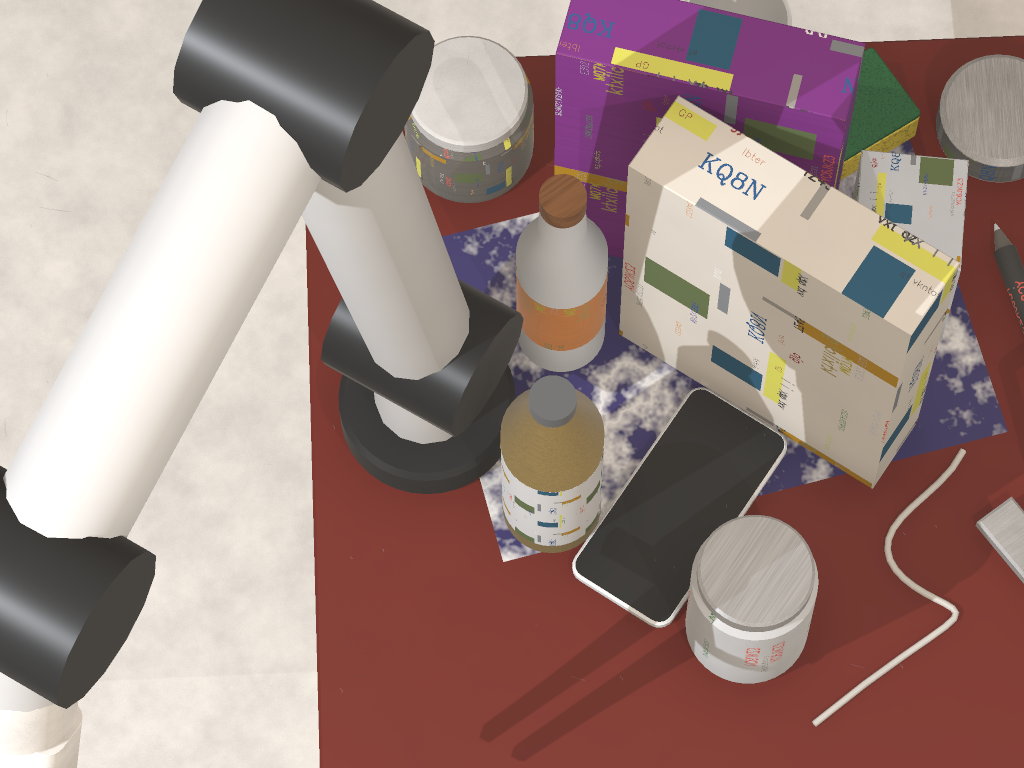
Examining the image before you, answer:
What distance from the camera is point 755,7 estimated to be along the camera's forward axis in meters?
2.596

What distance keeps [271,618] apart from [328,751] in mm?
823

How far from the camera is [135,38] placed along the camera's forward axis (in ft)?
11.513

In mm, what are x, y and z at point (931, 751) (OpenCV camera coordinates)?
(275, 241, 2491)

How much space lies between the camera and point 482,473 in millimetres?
2552

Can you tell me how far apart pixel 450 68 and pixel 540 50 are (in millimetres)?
948

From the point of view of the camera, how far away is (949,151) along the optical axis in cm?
262.6

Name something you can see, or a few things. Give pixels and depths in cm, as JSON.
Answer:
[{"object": "box", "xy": [780, 291], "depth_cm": 235.6}, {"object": "jar", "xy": [472, 121], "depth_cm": 254.7}]

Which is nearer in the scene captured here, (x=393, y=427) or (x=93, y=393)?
(x=93, y=393)

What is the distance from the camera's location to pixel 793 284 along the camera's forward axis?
7.655 ft

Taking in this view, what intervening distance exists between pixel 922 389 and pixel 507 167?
326 millimetres

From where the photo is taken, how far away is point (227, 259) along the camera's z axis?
1.871m

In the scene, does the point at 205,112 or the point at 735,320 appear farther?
the point at 735,320

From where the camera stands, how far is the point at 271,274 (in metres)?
3.425

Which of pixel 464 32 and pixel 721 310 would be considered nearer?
pixel 721 310

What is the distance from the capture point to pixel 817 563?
8.323 feet

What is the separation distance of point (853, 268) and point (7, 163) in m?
1.345

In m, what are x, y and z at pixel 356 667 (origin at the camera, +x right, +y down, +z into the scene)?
(-0.103, 0.187, 2.513)
